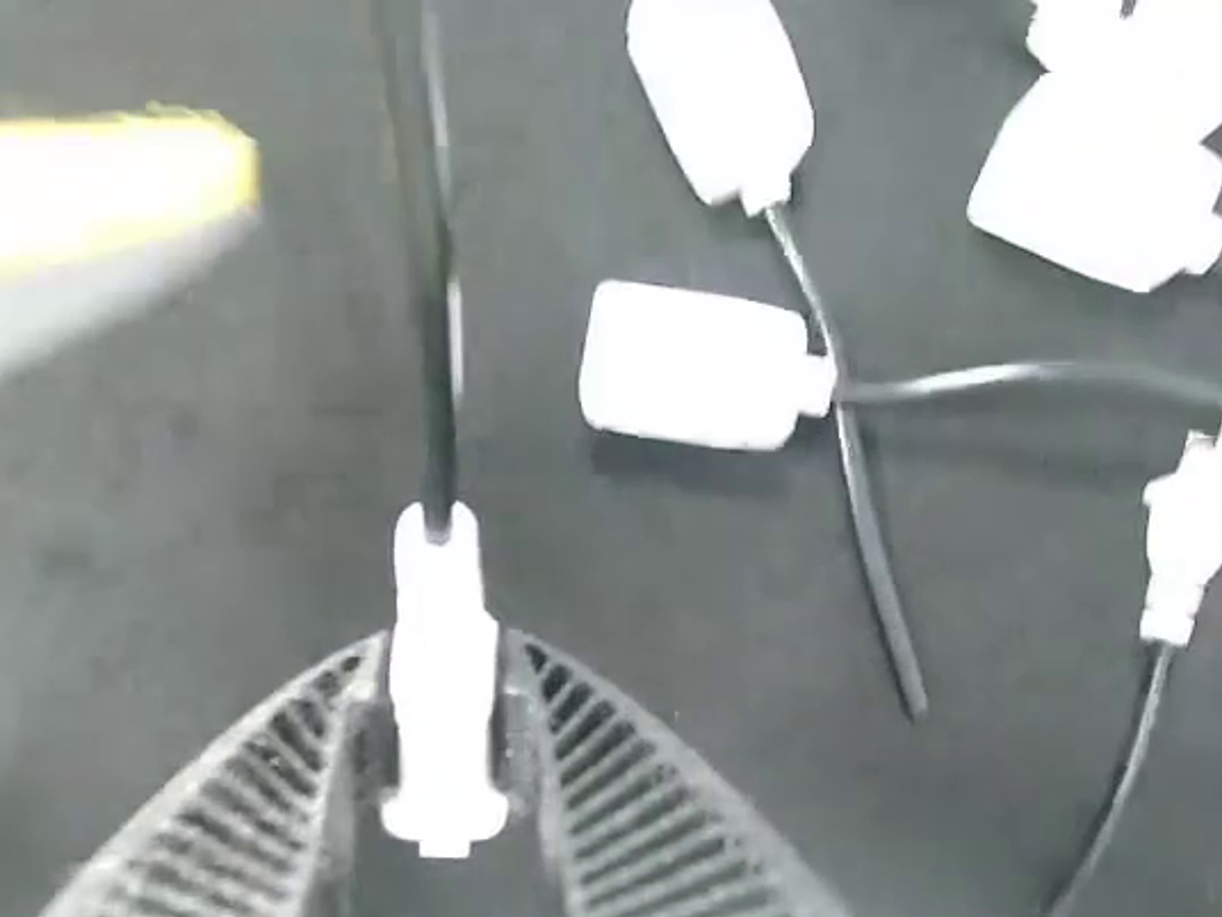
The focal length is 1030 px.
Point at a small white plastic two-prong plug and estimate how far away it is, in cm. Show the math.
Pixel: (445, 808)
Edge pixels: (388, 680), (495, 680)
Size in pixels = 495 - 388 = 107 px
Physical size ≈ 1.3 cm
Depth = focal length * physical size / size in pixels = 1030 * 1.3 / 107 = 12.5 cm
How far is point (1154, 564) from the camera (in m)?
0.24
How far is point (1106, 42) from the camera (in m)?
0.26
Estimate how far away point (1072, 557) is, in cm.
24.7
